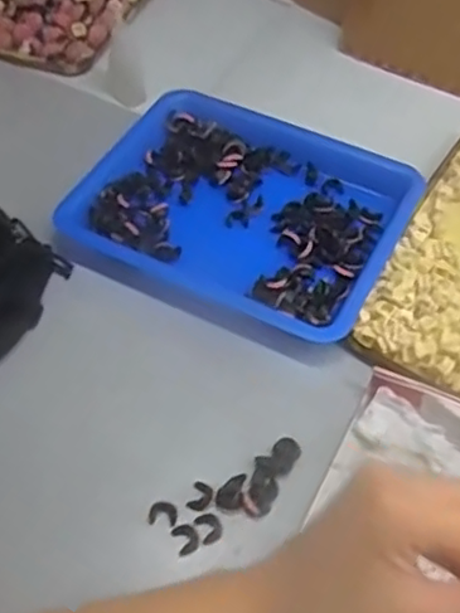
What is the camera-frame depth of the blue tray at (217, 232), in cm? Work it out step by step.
Opposite edges: (106, 153), (386, 264)
True span across the line of sight ~ 21.6 cm
Apparent span = sqrt((386 - 106)**2 + (264 - 153)**2) = 301 px
Focal length ~ 730 px
Distance from the camera = focal length * true span / apparent span = 730 * 21.6 / 301 = 52.4 cm
